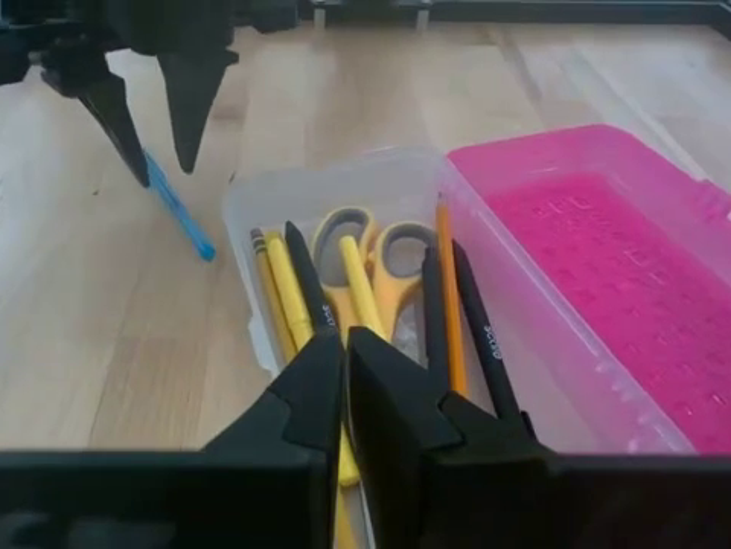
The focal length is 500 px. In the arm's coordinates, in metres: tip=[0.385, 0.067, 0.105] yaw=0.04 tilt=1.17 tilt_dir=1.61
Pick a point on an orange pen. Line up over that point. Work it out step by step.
Orange pen: pixel (445, 244)
Spot straight below the gripper: (333, 526)
Error right in the image ≈ 0.067 m
Error up in the image ≈ 0.137 m
Image right, in the arm's axes = (cos(yaw), sin(yaw)) = (cos(0.04), sin(0.04)) = (0.999, 0.040)
Image up, in the arm's axes = (-sin(yaw), cos(yaw)) = (-0.040, 0.999)
Move = error right * image right + error up * image up = 0.067 * (0.999, 0.040) + 0.137 * (-0.040, 0.999) = (0.061, 0.140) m
Target = tip + move = (0.385, 0.067) + (0.061, 0.140) = (0.446, 0.207) m
Length of the move = sqrt(0.061^2 + 0.140^2) = 0.153 m
Lined up before moving (within 0.02 m)? 0.153 >= 0.02, so no
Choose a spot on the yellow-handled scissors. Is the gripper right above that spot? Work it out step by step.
Yellow-handled scissors: pixel (395, 281)
Spot straight below the gripper: (333, 526)
Error right in the image ≈ 0.038 m
Error up in the image ≈ 0.117 m
Image right, in the arm's axes = (cos(yaw), sin(yaw)) = (cos(0.04), sin(0.04)) = (0.999, 0.040)
Image up, in the arm's axes = (-sin(yaw), cos(yaw)) = (-0.040, 0.999)
Move = error right * image right + error up * image up = 0.038 * (0.999, 0.040) + 0.117 * (-0.040, 0.999) = (0.033, 0.118) m
Target = tip + move = (0.385, 0.067) + (0.033, 0.118) = (0.418, 0.185) m
Length of the move = sqrt(0.033^2 + 0.118^2) = 0.123 m
Lined up (within 0.02 m)? 0.123 >= 0.02, so no
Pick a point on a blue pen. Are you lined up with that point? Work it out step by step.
Blue pen: pixel (188, 226)
Spot straight below the gripper: (333, 526)
Error right in the image ≈ -0.079 m
Error up in the image ≈ 0.170 m
Image right, in the arm's axes = (cos(yaw), sin(yaw)) = (cos(0.04), sin(0.04)) = (0.999, 0.040)
Image up, in the arm's axes = (-sin(yaw), cos(yaw)) = (-0.040, 0.999)
Move = error right * image right + error up * image up = -0.079 * (0.999, 0.040) + 0.170 * (-0.040, 0.999) = (-0.086, 0.167) m
Target = tip + move = (0.385, 0.067) + (-0.086, 0.167) = (0.299, 0.234) m
Length of the move = sqrt((-0.086)^2 + 0.167^2) = 0.188 m
Lined up (within 0.02 m)? 0.188 >= 0.02, so no
